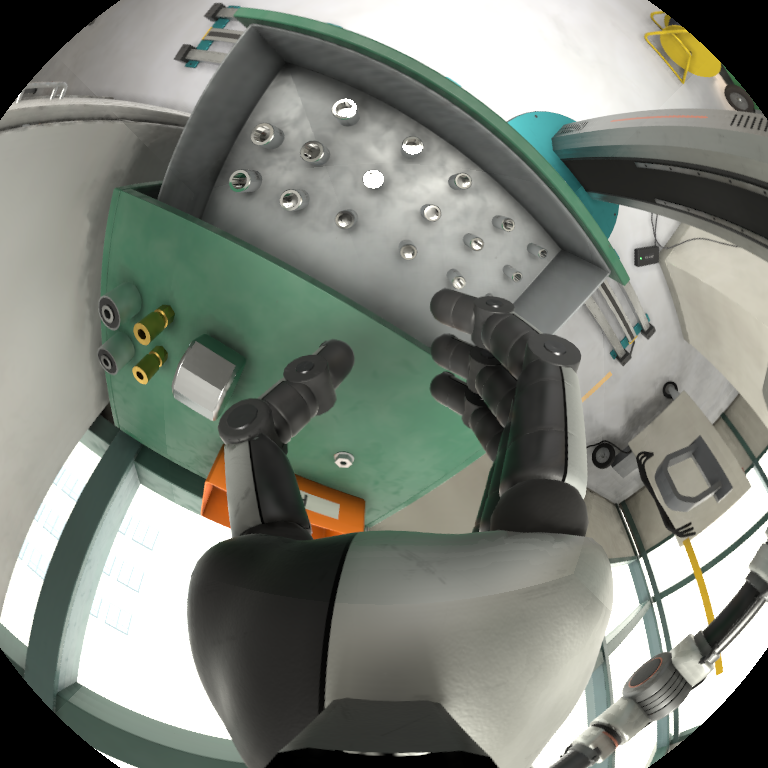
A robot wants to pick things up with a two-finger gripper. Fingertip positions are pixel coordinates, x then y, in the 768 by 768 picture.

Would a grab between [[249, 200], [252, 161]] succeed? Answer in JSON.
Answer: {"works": true}

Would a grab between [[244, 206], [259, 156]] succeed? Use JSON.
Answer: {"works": true}

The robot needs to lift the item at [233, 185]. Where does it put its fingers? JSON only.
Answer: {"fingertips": [[240, 207], [259, 154]]}

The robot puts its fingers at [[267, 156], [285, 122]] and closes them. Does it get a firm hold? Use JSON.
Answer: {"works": true}

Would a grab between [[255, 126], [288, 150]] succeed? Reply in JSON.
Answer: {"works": false, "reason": "blocked"}

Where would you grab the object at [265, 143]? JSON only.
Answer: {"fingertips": [[261, 154], [282, 120]]}

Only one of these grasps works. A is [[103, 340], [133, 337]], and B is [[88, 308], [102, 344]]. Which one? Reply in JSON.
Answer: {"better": "A", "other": "misses"}

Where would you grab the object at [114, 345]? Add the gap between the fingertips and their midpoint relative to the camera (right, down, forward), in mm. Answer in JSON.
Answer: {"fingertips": [[108, 328], [133, 366]], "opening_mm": 61, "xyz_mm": [-326, -44, 238]}

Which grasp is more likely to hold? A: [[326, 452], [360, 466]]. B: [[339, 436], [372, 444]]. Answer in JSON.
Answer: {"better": "A", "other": "misses"}

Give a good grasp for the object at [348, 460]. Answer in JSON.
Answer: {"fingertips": [[327, 456], [361, 460]]}

